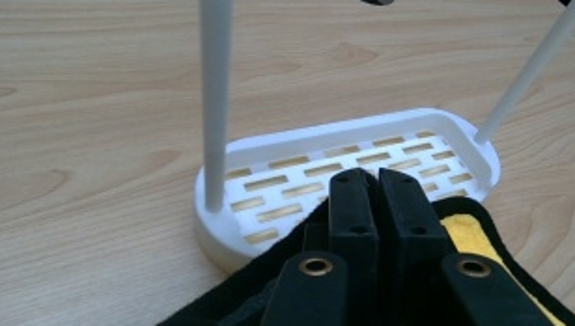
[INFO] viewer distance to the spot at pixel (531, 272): 20.5 cm.
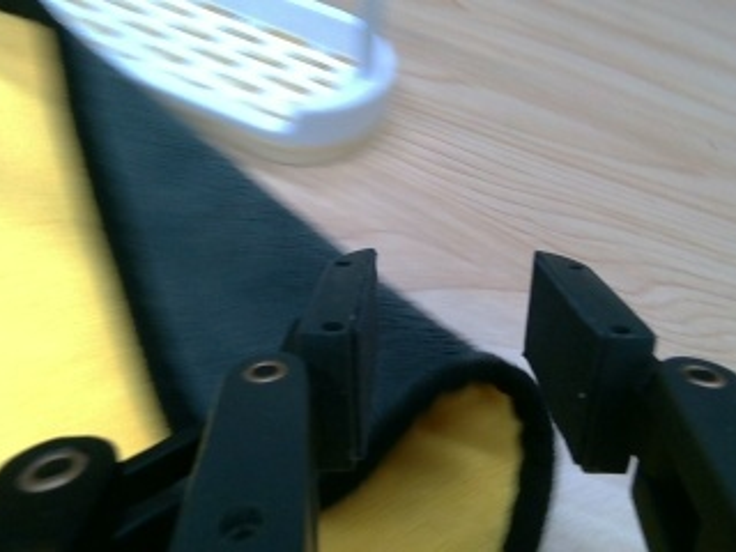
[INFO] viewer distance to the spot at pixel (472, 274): 16.4 cm.
